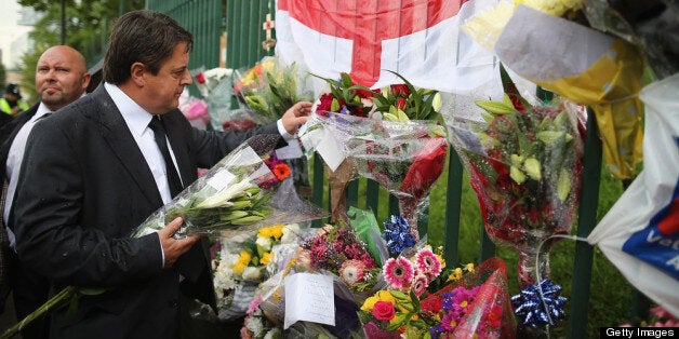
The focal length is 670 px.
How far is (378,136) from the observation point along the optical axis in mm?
2545

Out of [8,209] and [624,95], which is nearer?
[624,95]

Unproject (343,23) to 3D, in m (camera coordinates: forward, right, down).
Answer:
(3.49, 0.02, -0.77)

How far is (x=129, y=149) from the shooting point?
2.63m

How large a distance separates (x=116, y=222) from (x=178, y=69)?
2.27ft

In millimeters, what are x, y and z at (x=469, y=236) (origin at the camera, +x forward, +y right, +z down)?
(4715, 920, 477)

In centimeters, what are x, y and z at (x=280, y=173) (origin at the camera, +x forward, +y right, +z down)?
(364, -32, 2)

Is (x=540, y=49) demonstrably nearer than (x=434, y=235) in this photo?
Yes

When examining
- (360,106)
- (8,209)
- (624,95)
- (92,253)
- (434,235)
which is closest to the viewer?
(624,95)

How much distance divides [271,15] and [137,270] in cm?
240

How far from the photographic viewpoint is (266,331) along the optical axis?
9.37 ft

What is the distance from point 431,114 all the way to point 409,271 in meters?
0.79

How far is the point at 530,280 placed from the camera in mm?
2076

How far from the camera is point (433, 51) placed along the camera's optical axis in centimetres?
291

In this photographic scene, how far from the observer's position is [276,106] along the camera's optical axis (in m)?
3.75

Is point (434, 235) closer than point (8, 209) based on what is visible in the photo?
No

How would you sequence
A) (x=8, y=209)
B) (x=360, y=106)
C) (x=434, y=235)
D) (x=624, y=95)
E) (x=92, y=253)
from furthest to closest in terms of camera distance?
(x=434, y=235) > (x=8, y=209) > (x=360, y=106) > (x=92, y=253) > (x=624, y=95)

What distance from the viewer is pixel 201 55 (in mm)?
6656

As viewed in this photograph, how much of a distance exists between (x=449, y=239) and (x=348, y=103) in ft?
2.40

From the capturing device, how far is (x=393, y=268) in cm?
229

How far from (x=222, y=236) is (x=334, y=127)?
0.63 meters

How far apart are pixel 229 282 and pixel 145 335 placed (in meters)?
0.71

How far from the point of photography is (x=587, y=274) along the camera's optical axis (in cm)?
204
